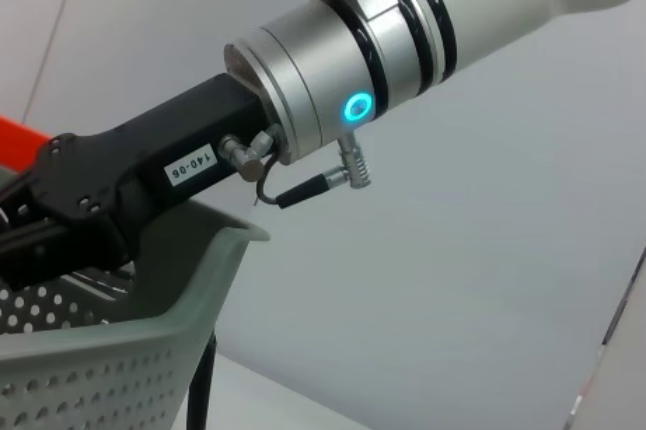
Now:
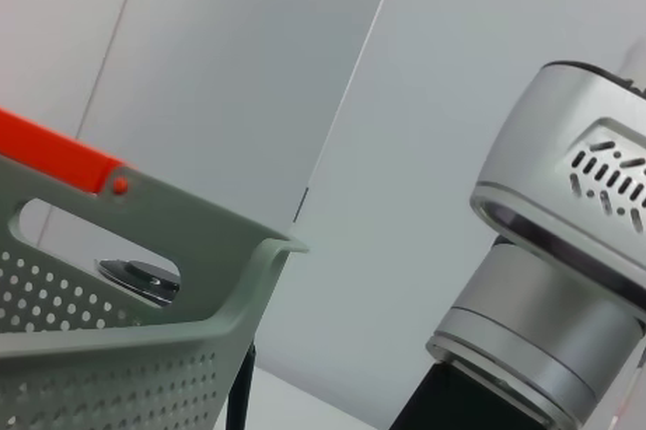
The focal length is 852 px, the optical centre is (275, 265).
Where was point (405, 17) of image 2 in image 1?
out of view
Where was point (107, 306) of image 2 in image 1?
[57, 299]
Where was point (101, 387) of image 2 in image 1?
[44, 394]
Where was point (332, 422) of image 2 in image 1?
[297, 409]
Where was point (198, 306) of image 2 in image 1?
[153, 298]
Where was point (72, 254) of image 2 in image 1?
hidden
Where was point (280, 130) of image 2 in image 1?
hidden
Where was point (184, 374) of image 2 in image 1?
[137, 375]
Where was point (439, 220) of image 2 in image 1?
[402, 203]
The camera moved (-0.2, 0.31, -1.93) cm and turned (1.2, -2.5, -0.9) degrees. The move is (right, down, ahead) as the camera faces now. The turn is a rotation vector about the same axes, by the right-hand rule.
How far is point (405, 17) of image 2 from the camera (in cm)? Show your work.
Same point in image 1: out of view, so can't triangulate
Estimated depth ~ 91.0 cm
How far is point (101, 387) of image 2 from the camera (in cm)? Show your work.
Same point in image 1: (44, 394)
Lens distortion: small
With the camera's turn undone = (44, 394) rotated by (-1.2, 2.5, 0.9) degrees = (81, 407)
Parallax in x = 81 - 101 = -20 px
Pixels from centre = 81 - 275 = -194 px
Depth = (focal length * move right - pixels from centre * move ahead) / parallax = (852 * (-0.2) - (-194) * (-1.93)) / (-20) = (-170.4 - 374.42) / (-20) = -544.82 / (-20) = 27.2 cm
